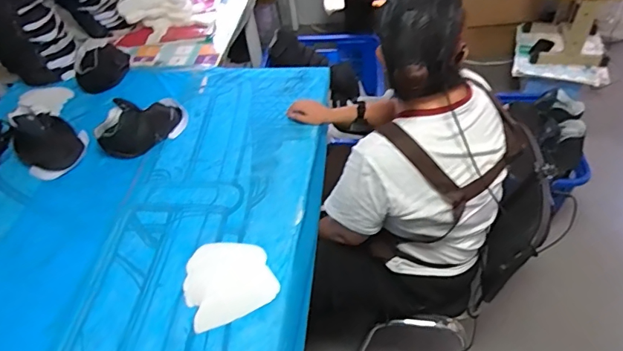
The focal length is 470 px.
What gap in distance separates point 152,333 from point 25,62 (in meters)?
1.151

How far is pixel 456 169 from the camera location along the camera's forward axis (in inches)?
39.96

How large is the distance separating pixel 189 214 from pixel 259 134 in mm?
332

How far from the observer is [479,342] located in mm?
1690

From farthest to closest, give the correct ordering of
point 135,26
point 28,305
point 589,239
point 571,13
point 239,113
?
point 571,13
point 589,239
point 135,26
point 239,113
point 28,305

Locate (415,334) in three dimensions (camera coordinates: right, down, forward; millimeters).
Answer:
(363, 552, 1624)

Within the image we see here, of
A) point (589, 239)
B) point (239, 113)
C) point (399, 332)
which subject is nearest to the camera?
point (239, 113)

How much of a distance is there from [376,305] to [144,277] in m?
0.621

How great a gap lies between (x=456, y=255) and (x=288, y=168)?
0.490 meters

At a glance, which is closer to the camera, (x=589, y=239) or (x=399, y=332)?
(x=399, y=332)

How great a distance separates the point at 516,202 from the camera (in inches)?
48.87

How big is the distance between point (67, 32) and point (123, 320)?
1160 millimetres

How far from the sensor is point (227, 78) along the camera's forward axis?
1598 mm

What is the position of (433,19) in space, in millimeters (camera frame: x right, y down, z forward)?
(231, -297, 890)

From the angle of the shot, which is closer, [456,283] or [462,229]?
[462,229]

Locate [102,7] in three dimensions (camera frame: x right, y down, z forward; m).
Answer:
(-0.798, -0.645, 1.790)

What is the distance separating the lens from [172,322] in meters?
1.023

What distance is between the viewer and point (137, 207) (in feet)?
4.130

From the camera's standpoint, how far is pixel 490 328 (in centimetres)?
175.7

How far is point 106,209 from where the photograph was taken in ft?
4.197

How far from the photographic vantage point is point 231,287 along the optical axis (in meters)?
1.058

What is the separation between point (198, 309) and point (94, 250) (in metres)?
0.360

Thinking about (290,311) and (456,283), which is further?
(456,283)
